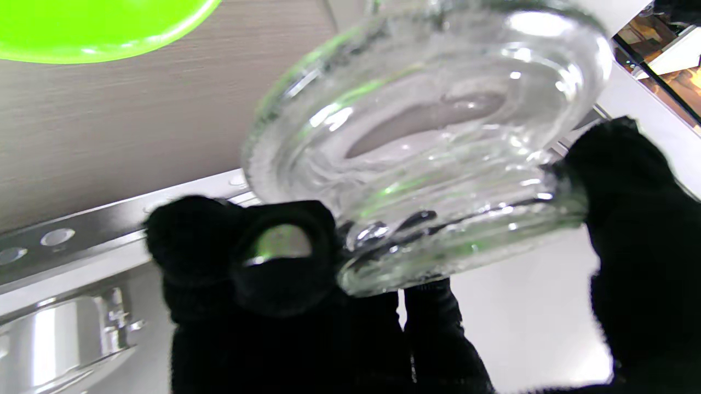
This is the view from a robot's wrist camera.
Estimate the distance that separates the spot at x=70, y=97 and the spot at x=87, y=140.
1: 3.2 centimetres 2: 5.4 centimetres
2
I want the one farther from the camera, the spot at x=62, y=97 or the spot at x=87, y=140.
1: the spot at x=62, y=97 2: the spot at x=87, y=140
2
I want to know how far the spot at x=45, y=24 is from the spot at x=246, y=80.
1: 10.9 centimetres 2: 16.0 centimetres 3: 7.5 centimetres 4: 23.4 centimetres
2
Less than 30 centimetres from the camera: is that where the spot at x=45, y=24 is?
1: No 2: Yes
2
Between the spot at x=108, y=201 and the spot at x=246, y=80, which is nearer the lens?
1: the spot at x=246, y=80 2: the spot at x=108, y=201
1
